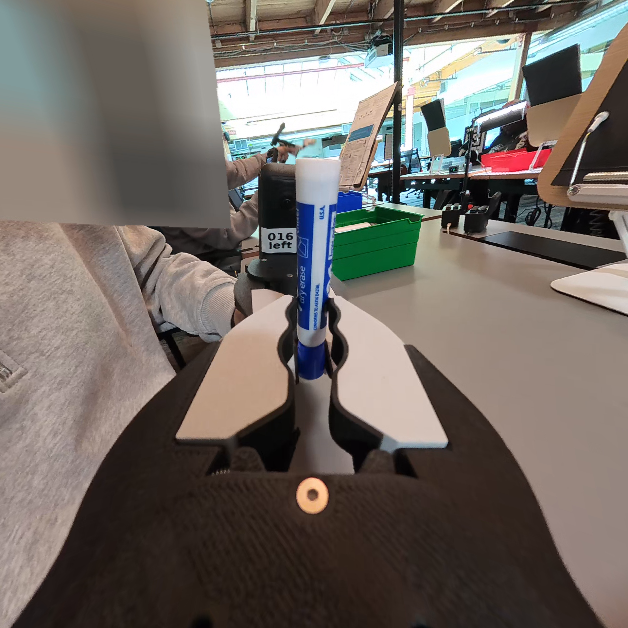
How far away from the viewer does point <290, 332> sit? 10.4 cm
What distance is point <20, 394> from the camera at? 18.7 cm
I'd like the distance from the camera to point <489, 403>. 24.4 cm
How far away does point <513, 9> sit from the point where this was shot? 494.4 cm
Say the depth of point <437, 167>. 264.2 cm
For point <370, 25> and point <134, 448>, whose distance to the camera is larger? Point <370, 25>
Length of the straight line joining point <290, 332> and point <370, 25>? 731.0 cm
